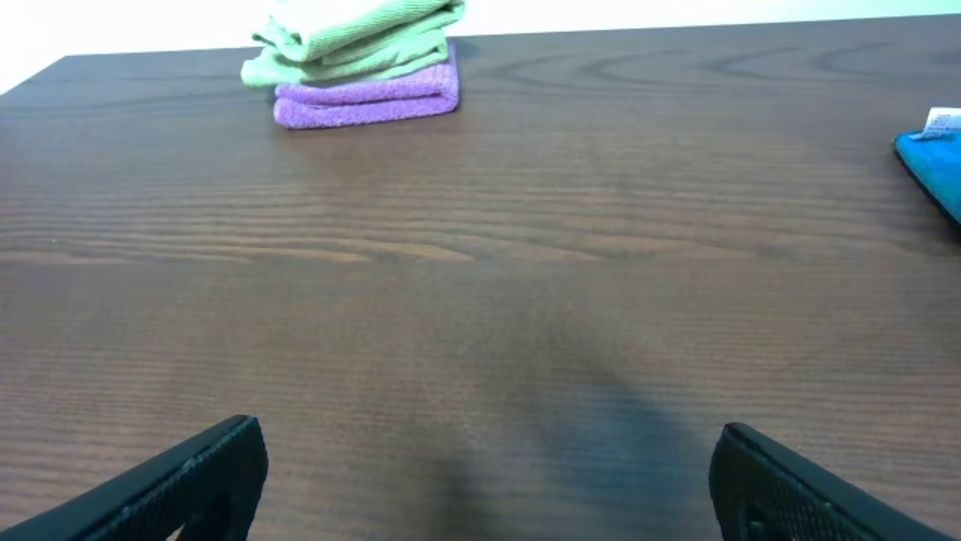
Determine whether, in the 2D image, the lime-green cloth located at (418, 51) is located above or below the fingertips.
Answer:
above
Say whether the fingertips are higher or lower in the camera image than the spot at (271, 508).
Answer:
higher
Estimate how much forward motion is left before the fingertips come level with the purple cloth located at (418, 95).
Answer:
approximately 0.356 m
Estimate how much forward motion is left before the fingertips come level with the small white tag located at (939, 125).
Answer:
approximately 0.256 m
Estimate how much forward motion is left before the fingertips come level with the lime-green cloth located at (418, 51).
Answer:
approximately 0.377 m
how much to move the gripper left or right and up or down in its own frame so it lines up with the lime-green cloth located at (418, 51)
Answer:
left: 0.056 m, then up: 0.058 m
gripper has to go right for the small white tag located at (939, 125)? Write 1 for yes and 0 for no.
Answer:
1
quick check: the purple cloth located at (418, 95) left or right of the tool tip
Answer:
left
